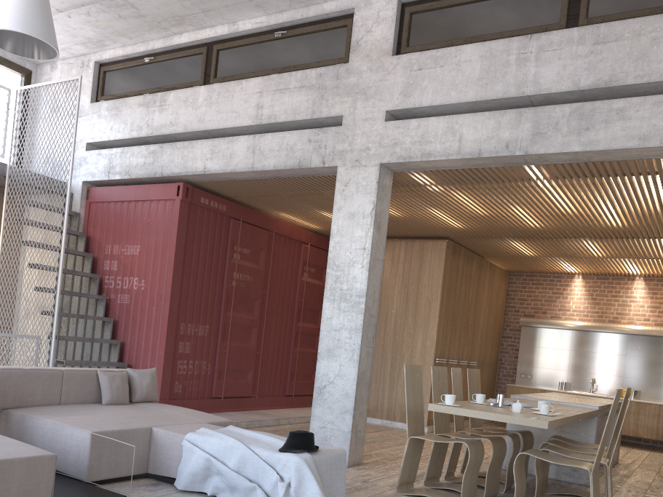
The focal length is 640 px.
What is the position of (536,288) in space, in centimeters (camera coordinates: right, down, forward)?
(437, 86, 1366)

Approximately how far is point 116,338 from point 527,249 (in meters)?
6.89

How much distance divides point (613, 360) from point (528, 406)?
7.07 metres

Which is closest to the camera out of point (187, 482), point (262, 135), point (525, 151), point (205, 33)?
point (187, 482)

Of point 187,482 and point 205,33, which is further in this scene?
point 205,33

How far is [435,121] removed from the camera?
266 inches

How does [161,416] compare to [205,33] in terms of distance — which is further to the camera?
[205,33]

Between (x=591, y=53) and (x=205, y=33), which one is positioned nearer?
(x=591, y=53)

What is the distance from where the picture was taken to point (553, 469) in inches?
280

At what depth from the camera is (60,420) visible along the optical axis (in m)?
4.95

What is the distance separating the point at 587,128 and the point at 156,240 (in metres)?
5.48

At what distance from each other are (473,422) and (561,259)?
5.68 metres

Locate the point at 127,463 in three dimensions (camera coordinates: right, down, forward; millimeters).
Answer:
(-1654, 1724, 4963)

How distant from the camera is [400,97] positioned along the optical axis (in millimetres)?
7014

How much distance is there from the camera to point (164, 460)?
5064 millimetres

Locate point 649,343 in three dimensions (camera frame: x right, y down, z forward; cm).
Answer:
(602, 179, 1196)

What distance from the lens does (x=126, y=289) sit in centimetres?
887

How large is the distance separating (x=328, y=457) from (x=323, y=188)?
4.37 metres

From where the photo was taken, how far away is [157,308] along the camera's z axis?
27.9ft

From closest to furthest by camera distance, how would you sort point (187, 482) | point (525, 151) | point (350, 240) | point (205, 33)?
point (187, 482)
point (525, 151)
point (350, 240)
point (205, 33)

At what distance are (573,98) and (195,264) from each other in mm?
5124

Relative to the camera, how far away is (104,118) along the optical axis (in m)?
9.47

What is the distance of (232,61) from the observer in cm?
849
